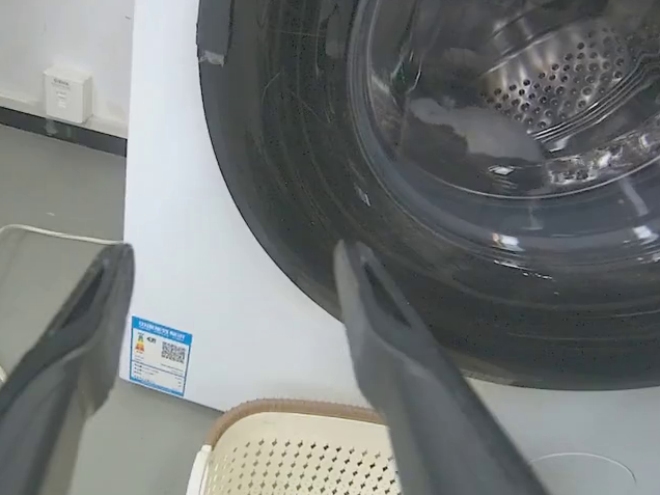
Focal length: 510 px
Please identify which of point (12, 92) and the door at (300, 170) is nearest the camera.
The door at (300, 170) is the nearer one.

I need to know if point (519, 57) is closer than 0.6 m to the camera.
Yes.

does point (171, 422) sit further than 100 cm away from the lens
No.

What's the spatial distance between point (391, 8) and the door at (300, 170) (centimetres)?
I'd say 12.4 cm.

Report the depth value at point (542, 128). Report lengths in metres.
It's about 0.402 m away.

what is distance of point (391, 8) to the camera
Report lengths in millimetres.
343 mm.

